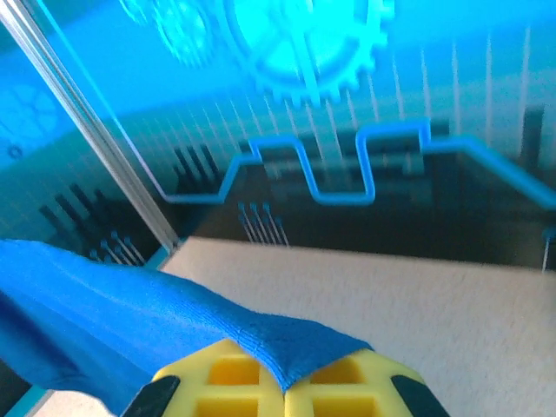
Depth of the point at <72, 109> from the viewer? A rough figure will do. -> Depth: 81 centimetres.
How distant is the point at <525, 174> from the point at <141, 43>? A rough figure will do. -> Looks like 69 centimetres.
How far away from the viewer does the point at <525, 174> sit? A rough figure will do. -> 48 centimetres or so.
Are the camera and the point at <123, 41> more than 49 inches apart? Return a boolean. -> False
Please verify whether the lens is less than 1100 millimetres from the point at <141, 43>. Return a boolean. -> True
